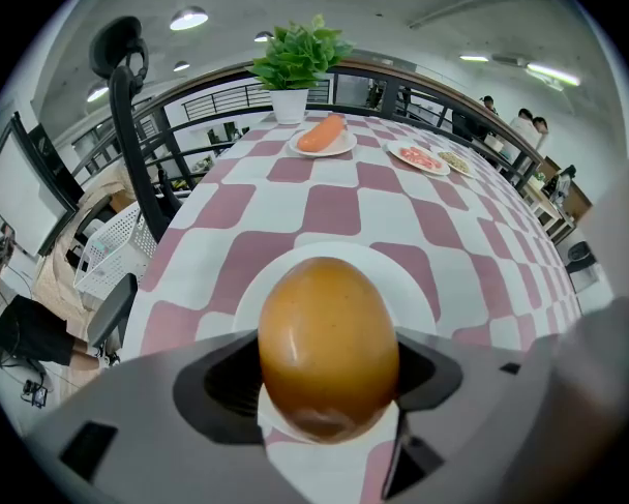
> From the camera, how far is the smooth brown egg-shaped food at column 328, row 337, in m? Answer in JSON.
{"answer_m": 0.065}
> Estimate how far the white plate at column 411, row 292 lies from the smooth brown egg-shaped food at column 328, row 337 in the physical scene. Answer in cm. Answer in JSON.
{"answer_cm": 9.2}
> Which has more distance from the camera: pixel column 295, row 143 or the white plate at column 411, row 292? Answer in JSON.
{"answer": "pixel column 295, row 143"}
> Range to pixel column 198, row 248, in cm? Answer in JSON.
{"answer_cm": 15.0}
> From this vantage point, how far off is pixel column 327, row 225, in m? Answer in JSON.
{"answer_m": 0.170}
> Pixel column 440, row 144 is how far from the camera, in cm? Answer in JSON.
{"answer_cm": 40.6}
